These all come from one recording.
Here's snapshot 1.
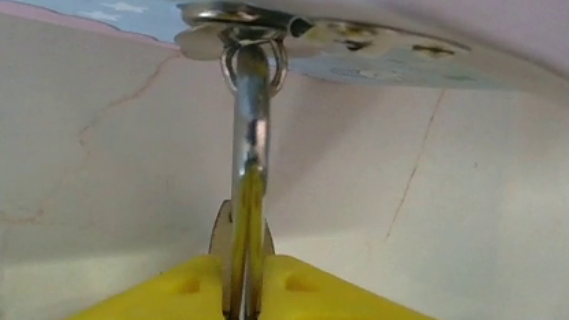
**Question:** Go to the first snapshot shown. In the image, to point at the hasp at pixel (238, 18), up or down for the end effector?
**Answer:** up

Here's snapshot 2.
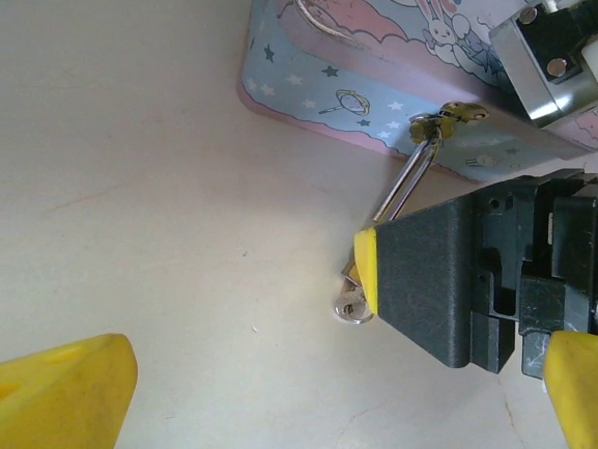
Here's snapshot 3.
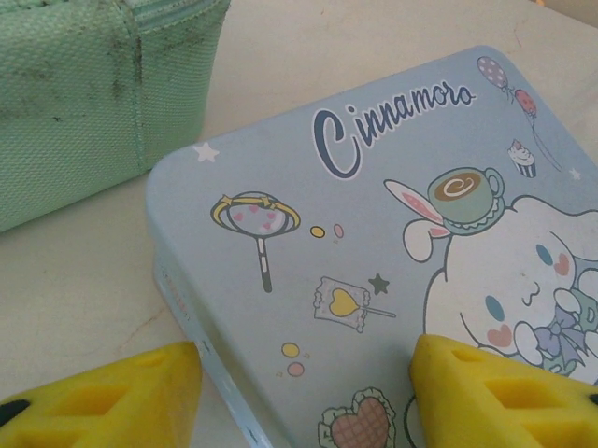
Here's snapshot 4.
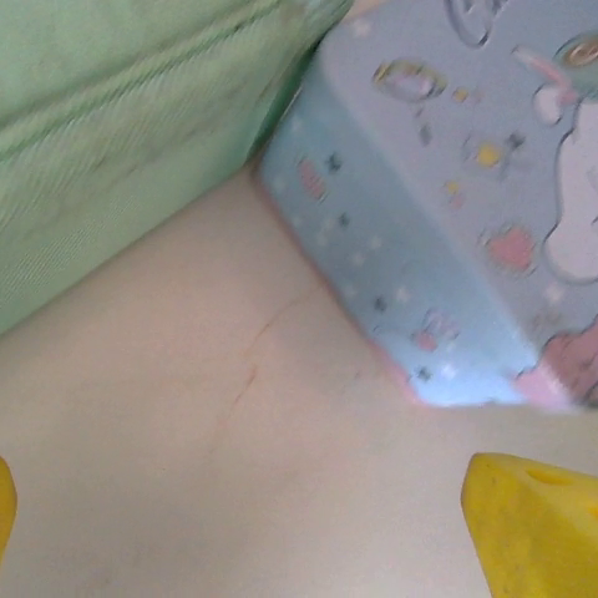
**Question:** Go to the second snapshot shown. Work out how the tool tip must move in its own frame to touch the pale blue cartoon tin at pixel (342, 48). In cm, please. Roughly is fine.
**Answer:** right 0, up 6 and forward 8

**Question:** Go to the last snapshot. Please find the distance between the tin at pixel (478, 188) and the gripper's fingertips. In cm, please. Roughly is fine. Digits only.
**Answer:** 11

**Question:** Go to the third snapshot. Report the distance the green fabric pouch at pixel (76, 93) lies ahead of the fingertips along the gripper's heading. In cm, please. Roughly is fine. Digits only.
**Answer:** 4

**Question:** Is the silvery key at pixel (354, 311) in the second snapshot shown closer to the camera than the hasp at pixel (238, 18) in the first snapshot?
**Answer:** no

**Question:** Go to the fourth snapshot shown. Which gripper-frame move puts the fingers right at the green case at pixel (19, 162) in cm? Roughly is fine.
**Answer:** left 4, up 5 and forward 3

